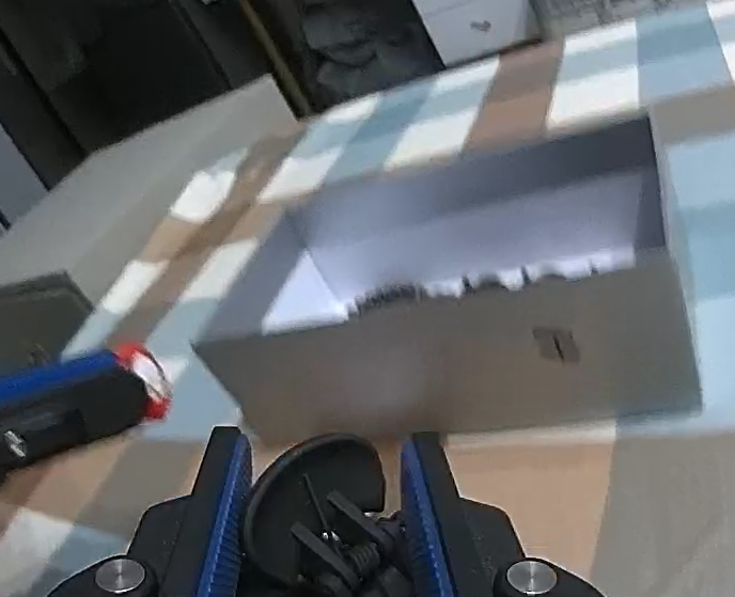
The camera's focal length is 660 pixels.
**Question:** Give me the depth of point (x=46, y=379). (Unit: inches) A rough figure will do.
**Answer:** 7

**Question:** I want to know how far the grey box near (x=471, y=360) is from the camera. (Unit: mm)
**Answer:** 211

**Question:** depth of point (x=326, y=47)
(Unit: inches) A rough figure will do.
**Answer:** 78

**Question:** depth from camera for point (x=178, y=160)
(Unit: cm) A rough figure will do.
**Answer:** 62

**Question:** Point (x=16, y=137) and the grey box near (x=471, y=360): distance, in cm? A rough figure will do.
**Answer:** 303

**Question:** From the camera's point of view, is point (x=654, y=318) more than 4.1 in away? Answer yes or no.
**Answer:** Yes

